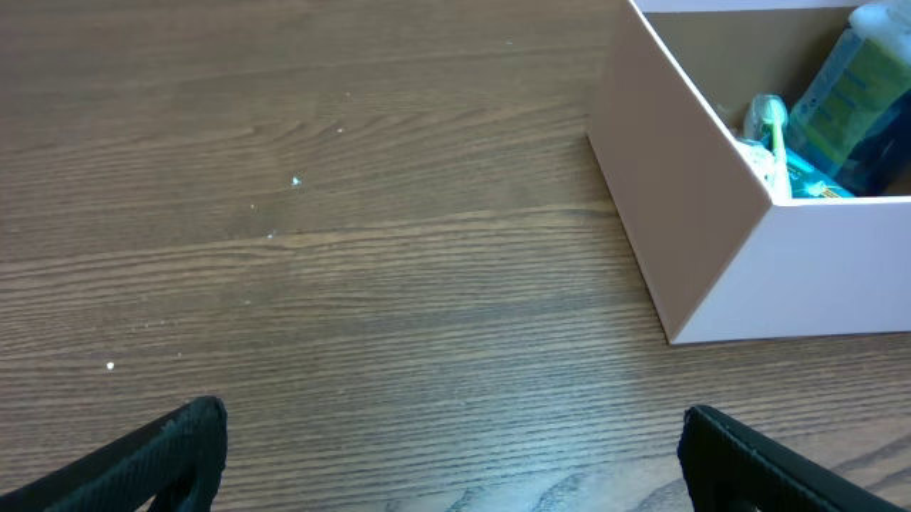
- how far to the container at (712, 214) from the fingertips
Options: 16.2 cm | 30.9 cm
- 16.2 cm
